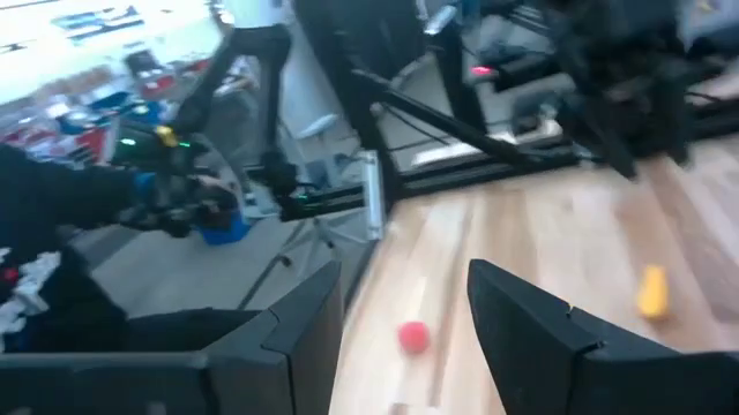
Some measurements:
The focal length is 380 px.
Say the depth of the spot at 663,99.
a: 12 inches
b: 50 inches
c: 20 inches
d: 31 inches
a
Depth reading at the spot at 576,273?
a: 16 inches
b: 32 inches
a
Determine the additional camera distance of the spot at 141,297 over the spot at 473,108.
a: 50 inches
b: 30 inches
a
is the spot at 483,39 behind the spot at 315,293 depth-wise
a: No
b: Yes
b
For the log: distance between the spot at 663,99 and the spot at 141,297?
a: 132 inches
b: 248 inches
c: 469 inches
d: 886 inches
a
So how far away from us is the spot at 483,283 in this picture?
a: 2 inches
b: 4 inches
b
